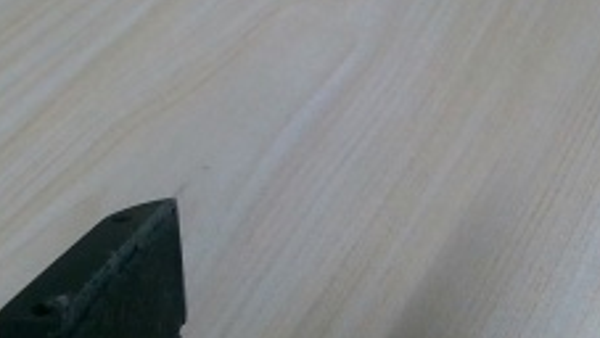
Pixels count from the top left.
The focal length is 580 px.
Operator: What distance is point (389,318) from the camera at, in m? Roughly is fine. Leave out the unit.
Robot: 0.14
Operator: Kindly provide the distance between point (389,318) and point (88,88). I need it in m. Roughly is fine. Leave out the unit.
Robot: 0.11
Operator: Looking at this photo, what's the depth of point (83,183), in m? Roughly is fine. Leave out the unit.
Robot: 0.16
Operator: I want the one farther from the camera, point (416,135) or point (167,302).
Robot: point (416,135)
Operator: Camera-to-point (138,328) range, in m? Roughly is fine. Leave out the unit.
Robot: 0.08
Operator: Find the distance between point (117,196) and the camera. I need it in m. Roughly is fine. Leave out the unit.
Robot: 0.16
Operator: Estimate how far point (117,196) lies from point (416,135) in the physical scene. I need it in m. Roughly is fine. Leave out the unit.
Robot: 0.08
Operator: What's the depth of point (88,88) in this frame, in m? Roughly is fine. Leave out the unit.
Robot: 0.17
